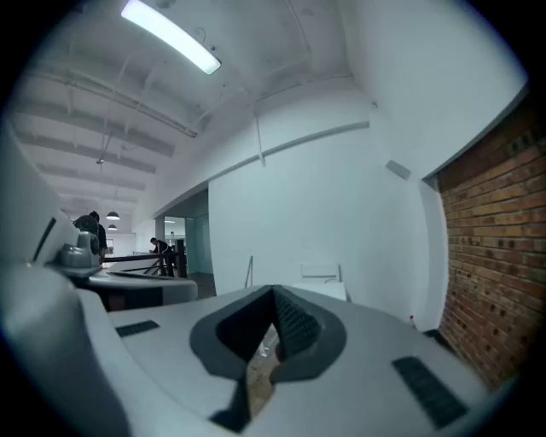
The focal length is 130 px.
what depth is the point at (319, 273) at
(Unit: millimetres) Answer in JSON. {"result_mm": 1054}
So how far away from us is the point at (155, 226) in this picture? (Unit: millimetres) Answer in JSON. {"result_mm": 3210}
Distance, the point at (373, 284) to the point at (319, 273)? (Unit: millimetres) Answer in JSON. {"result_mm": 487}
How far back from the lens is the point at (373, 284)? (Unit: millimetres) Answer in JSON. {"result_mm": 867}
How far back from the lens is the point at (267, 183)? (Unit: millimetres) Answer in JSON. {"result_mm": 1374}
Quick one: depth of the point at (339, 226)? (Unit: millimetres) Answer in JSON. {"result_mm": 1040}
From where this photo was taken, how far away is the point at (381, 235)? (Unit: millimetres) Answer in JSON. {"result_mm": 884}
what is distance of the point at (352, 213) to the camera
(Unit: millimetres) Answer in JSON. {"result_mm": 1003}
